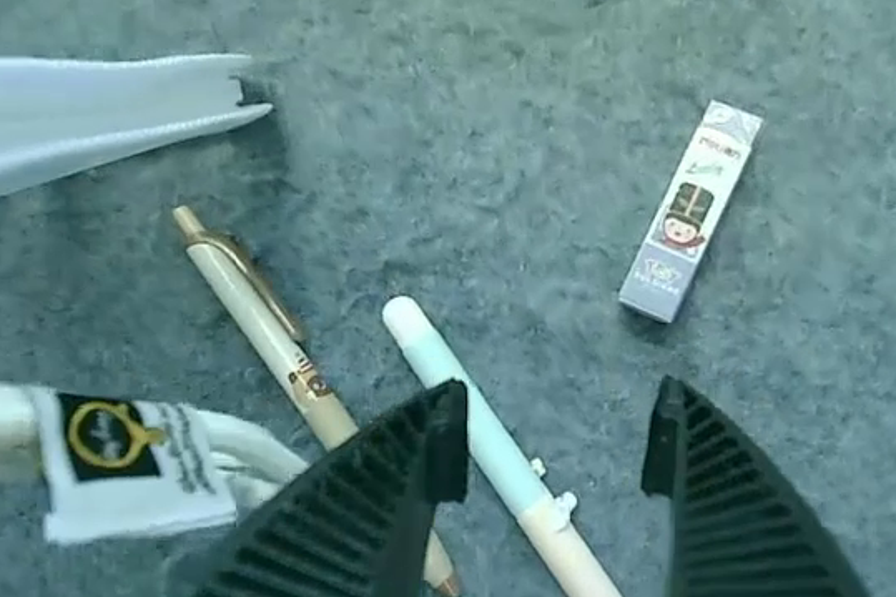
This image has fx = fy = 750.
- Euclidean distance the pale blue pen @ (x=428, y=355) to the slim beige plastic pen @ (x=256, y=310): 5.6 centimeters.
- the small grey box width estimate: 1.6 centimeters.
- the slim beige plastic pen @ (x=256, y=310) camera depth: 22.7 centimeters.
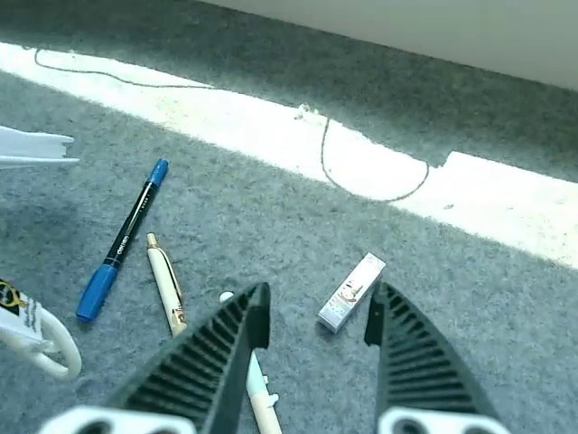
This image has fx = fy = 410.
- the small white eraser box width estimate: 1.7 centimeters.
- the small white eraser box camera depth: 27.8 centimeters.
